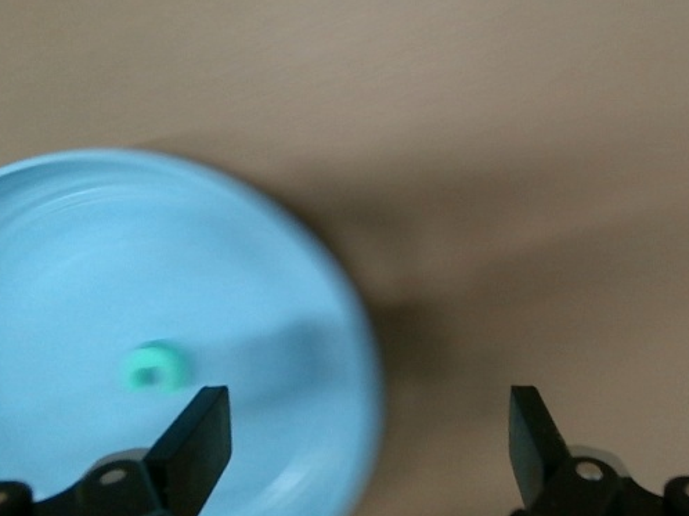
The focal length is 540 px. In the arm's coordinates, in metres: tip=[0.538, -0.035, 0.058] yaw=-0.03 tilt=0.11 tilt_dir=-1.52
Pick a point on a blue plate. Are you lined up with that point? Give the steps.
Blue plate: pixel (130, 280)
Spot straight below the gripper: (378, 313)
Gap right in the image ≈ -0.100 m
Gap up in the image ≈ 0.020 m
Image right, in the arm's axes = (cos(yaw), sin(yaw)) = (cos(-0.03), sin(-0.03)) = (1.000, -0.030)
Image up, in the arm's axes = (-sin(yaw), cos(yaw)) = (0.030, 1.000)
Move = gap right * image right + gap up * image up = -0.100 * (1.000, -0.030) + 0.020 * (0.030, 1.000) = (-0.099, 0.023) m
Goal = tip + move = (0.538, -0.035) + (-0.099, 0.023) = (0.439, -0.012) m
Length of the move = sqrt((-0.099)^2 + 0.023^2) = 0.102 m
Lined up (within 0.02 m)? 0.102 >= 0.02, so no
